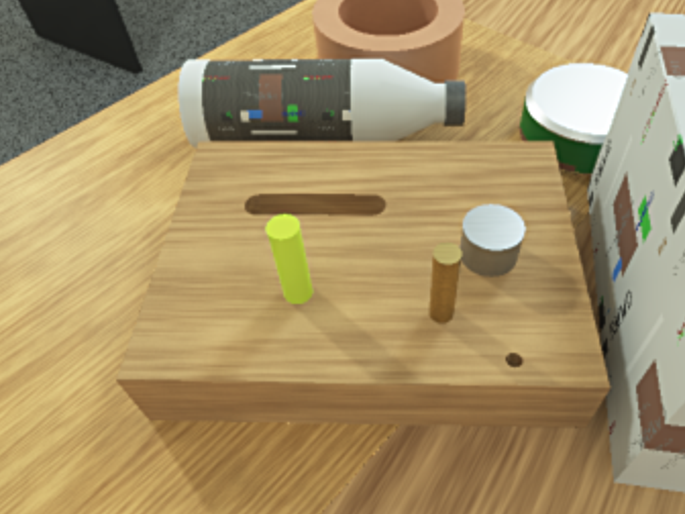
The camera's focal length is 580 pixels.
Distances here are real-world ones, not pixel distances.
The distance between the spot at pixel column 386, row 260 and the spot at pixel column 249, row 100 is 15.5cm.
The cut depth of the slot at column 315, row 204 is 1.6cm.
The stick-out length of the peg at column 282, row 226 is 4.7cm.
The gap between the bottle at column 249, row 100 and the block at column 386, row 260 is 2.5cm.
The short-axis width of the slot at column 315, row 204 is 1.6cm.
